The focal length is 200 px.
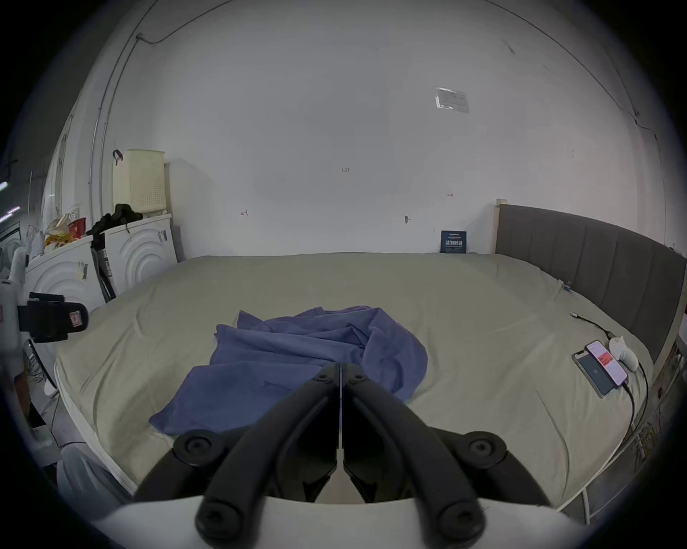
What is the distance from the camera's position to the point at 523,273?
2.072 ft

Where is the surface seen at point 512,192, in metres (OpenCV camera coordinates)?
(1.097, -0.538, 0.952)

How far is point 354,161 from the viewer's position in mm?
1006

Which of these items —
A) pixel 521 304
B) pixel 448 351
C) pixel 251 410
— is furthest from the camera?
pixel 521 304

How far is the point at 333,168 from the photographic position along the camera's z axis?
1027 mm

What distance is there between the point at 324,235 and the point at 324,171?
372 millimetres

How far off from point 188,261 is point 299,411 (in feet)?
4.67

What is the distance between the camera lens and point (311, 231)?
3.784 ft

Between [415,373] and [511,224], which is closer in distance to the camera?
[415,373]

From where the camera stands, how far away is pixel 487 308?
1.493 feet

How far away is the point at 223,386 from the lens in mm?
253

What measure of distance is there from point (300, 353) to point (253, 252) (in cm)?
107.1

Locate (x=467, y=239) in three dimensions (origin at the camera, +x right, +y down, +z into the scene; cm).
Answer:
(76.2, -21.8, 109.7)

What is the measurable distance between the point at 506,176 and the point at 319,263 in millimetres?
1290

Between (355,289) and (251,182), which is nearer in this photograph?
(355,289)

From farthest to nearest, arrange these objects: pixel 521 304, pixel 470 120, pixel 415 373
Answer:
1. pixel 470 120
2. pixel 521 304
3. pixel 415 373

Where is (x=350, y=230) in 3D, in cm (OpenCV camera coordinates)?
(4.1, -25.4, 113.7)

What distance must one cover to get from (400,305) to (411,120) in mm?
1050

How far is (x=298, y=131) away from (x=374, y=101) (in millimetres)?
472

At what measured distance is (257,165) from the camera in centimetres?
103.7

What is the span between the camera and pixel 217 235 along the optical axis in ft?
3.93

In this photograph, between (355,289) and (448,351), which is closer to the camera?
(448,351)

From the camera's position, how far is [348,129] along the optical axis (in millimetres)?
943
